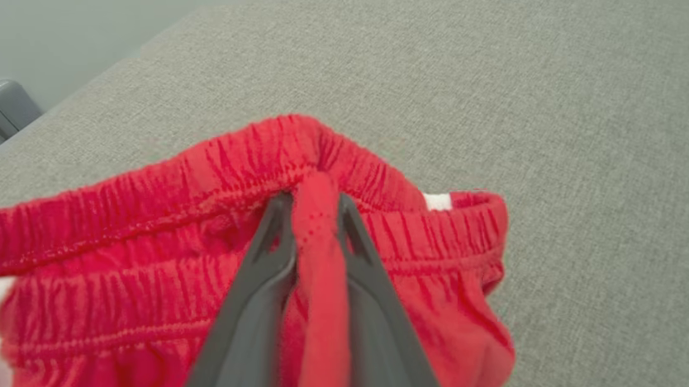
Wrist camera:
**Depth check: which is nearer the camera, point [97, 245] or point [471, 125]?**
Point [97, 245].

**Can you tell how far point [170, 111] is from the camera?**
247mm.

**Estimate the distance from the camera to point [558, 163].**
218mm.

**Is it the case that point [110, 40] is closer to the camera than point [111, 122]? (Y/N)**
N.

**How far off is point [506, 93] from whoever took this picture?**
248mm.

**I'm wondering how far point [506, 93] is from point [170, 111].**
206mm.

**Q: distance between point [111, 122] and point [97, 245]?**
157mm.

